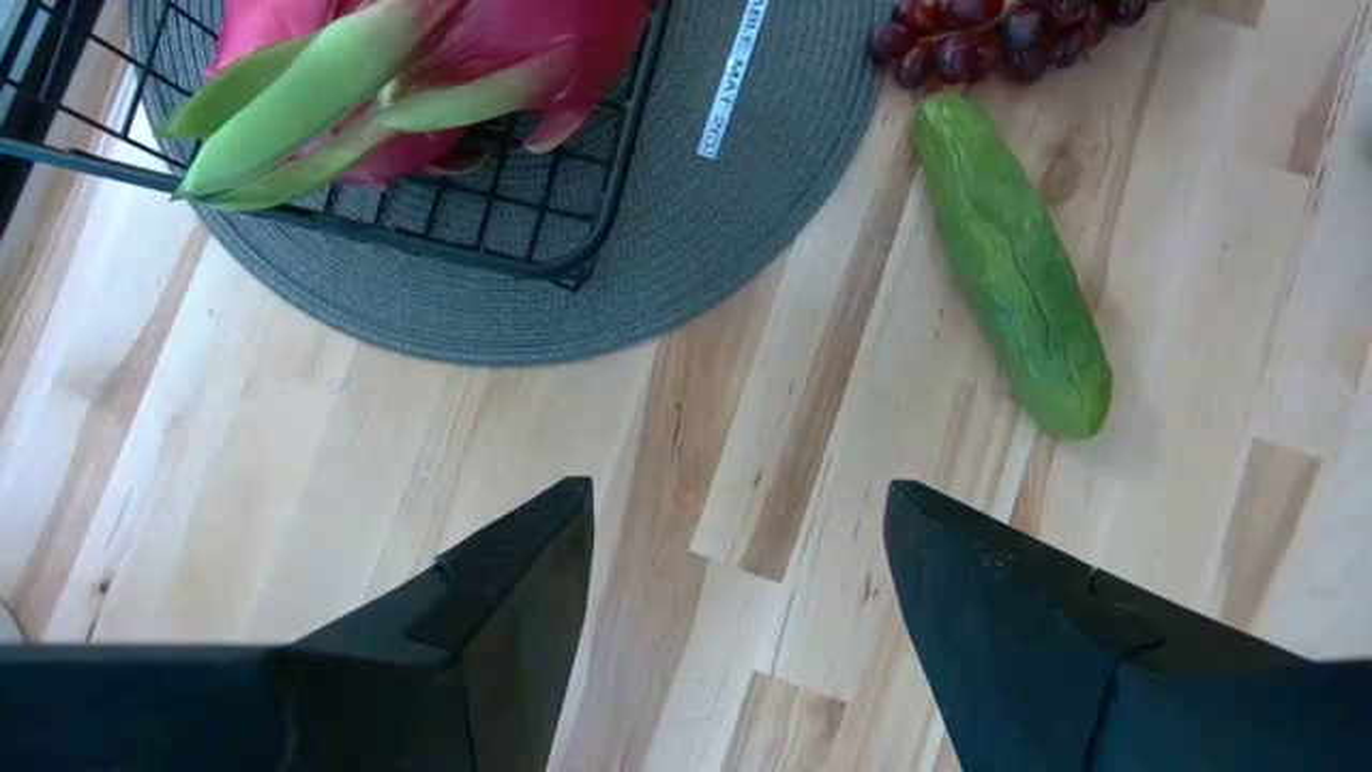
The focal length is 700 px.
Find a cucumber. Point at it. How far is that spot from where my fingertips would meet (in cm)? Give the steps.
Where the fingertips would meet: pixel (755, 514), depth ≈ 11.0 cm
Cucumber: pixel (1012, 264), depth ≈ 28.4 cm
Ahead = object depth - fingertip depth = 28.4 - 11.0 = 17.4 cm
Right of the fingertips ≈ 12.2 cm
Down from the fingertips ≈ -7.2 cm
Total distance = √(ahead² + right² + down²) = √(17.4² + 12.2² + (-7.2)²) = 22.4 cm
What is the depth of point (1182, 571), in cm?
30.5
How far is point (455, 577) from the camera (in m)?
0.07
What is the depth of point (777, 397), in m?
0.32
